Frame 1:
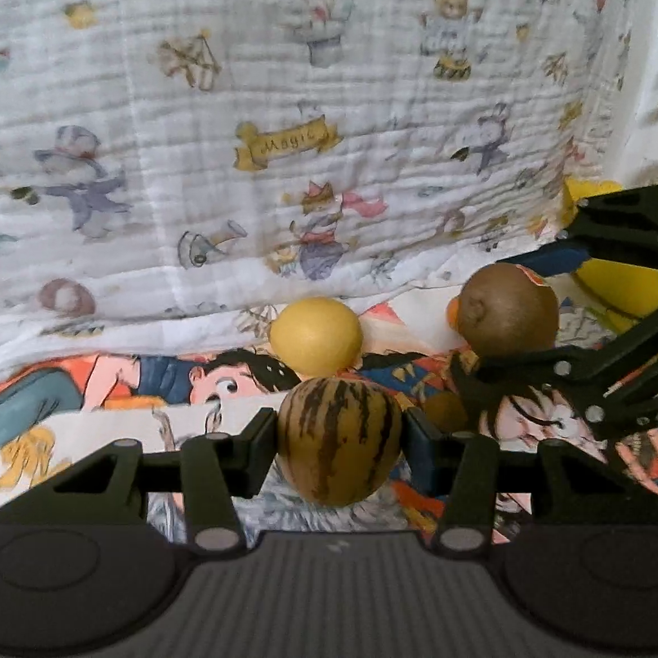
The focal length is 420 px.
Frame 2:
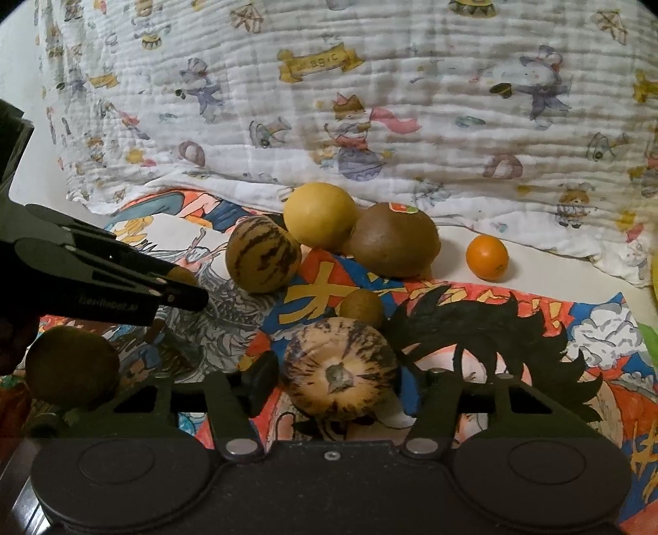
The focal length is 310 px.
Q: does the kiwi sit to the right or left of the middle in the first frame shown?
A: Right
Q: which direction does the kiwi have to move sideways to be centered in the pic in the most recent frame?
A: Right
